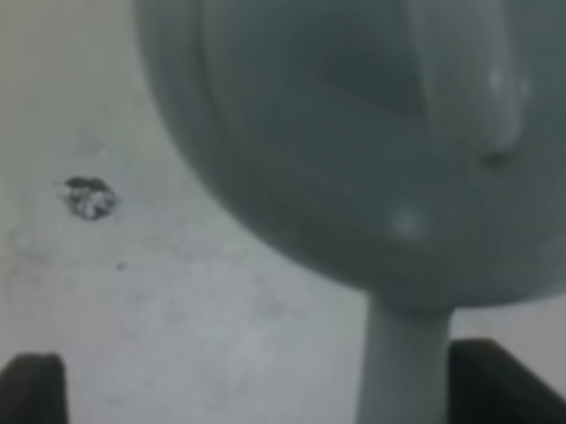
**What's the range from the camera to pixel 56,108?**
~0.166 meters

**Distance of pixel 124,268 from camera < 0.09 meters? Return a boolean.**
False

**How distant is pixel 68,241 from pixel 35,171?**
~0.015 meters

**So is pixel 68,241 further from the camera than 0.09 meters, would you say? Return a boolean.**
True

